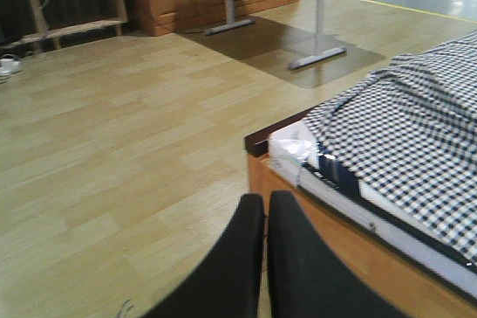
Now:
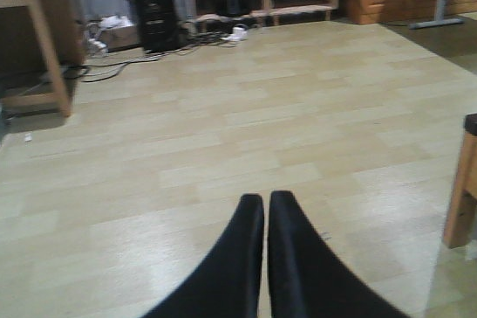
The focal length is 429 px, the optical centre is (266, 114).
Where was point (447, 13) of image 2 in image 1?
[238, 15]
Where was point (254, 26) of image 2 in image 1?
[28, 54]
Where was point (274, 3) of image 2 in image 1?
[48, 25]
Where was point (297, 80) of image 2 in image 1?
[86, 113]
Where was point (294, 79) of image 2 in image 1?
[82, 113]
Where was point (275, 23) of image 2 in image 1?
[57, 46]
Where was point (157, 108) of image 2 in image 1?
out of view
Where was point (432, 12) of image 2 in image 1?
[224, 16]
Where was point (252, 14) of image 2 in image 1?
[24, 40]
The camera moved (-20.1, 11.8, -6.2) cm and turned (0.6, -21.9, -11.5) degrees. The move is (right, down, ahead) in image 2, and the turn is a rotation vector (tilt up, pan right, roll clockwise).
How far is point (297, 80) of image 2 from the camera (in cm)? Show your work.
Same point in image 1: (86, 113)
Lens distortion: small
Without the rotation = (86, 113) rotated by (-0.6, 21.9, 11.5) degrees = (262, 100)
Shift in x = 262 - 297 = -35 px
Pixels from centre = 262 - 266 = -4 px
Depth = (focal length * move right - pixels from centre * move ahead) / shift = (429 * (-20.1) - (-4) * (-6.2)) / (-35) = (-8622.9 - 24.8) / (-35) = -8647.7 / (-35) = 247.1 cm
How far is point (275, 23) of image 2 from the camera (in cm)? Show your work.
Same point in image 1: (57, 46)
Lens distortion: small
Without the rotation = (57, 46) rotated by (-0.6, 21.9, 11.5) degrees = (250, 36)
Shift in x = 250 - 275 = -25 px
Pixels from centre = 250 - 266 = -16 px
Depth = (focal length * move right - pixels from centre * move ahead) / shift = (429 * (-20.1) - (-16) * (-6.2)) / (-25) = (-8622.9 - 99.2) / (-25) = -8722.1 / (-25) = 348.9 cm
